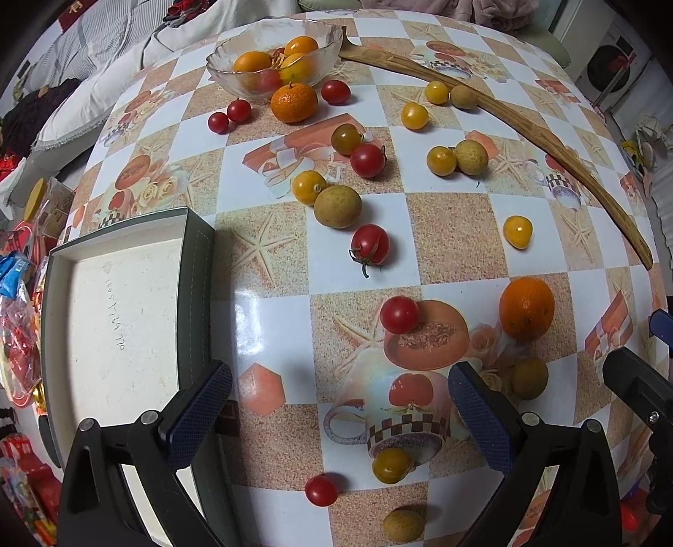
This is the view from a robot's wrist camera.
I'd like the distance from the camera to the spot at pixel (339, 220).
145 mm

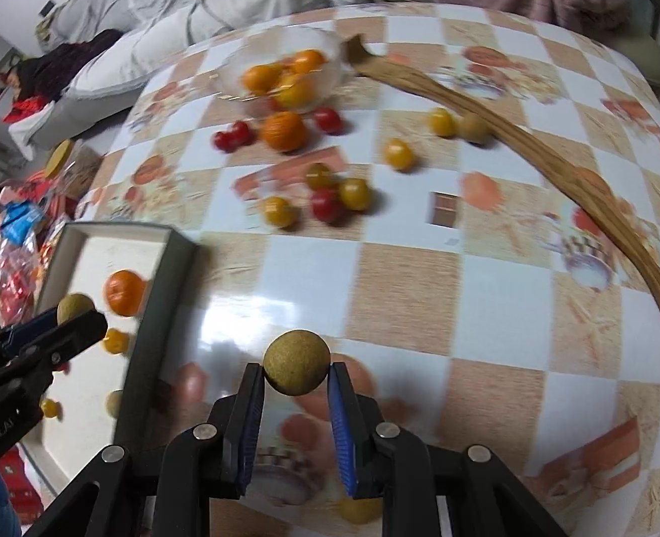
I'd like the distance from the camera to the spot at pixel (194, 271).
227 mm

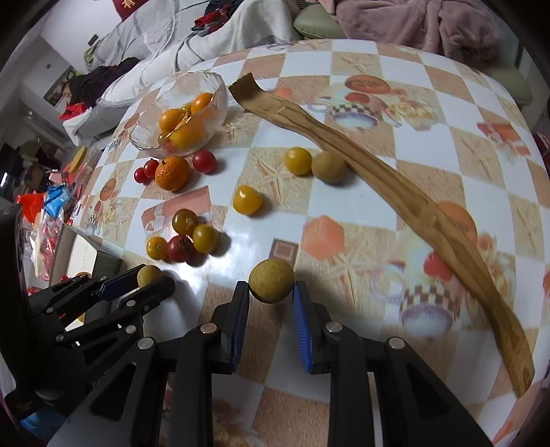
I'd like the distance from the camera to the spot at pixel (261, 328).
137 mm

